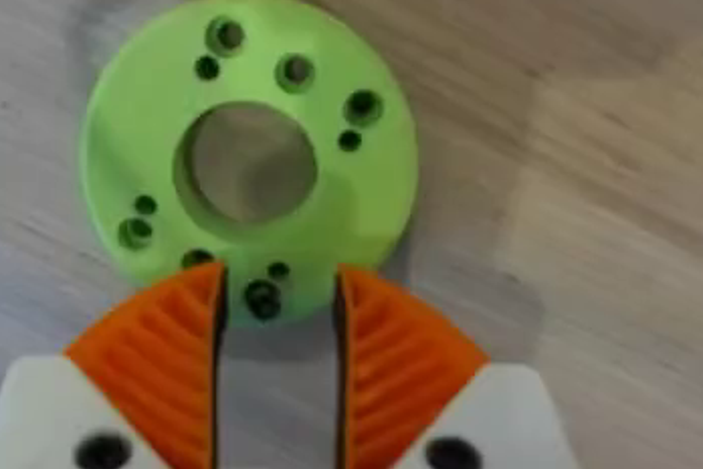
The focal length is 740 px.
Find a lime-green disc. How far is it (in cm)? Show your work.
Position in the image: (241, 47)
Edge pixels: (96, 91), (406, 219)
Size in pixels = √((406 - 96)² + (219 - 91)²) = 335 px
Real size ≈ 8.8 cm
Distance = focal length × real size / size in pixels = 740 × 8.8 / 335 = 19.4 cm
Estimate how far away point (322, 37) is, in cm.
19.5
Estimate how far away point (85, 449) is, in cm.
14.1
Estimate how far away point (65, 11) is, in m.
0.206
